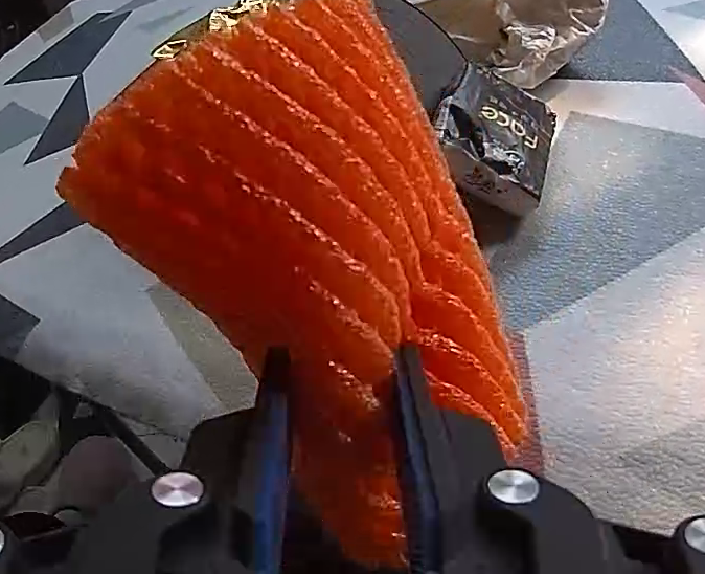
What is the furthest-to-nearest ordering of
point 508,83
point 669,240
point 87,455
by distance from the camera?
point 87,455
point 508,83
point 669,240

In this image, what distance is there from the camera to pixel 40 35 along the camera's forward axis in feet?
1.97

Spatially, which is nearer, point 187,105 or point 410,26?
point 187,105

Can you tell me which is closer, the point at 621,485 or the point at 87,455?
the point at 621,485

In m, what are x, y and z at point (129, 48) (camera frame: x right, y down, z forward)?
(-0.191, -0.199, 0.497)

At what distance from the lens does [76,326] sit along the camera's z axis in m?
0.27

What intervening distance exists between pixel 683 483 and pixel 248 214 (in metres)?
0.14

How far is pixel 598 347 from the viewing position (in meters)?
0.20

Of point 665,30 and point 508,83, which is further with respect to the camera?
point 665,30

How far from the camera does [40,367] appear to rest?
0.27 m

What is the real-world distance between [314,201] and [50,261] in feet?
0.83

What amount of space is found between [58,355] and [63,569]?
21.7 centimetres

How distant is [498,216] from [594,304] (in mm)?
59

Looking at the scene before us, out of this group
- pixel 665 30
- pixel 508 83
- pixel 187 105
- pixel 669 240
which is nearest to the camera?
pixel 187 105

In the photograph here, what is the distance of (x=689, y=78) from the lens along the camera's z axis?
28.4 cm

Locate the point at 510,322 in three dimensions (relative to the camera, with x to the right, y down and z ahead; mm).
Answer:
(54, 13, 215)

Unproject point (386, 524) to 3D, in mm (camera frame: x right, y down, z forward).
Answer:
(7, 48, 123)

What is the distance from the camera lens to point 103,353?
0.26 m

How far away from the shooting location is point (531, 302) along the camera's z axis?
0.22m

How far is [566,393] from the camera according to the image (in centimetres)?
19.1

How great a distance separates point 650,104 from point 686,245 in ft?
0.32

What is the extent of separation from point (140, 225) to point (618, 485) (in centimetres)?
14.6

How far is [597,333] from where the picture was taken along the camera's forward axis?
0.663 feet
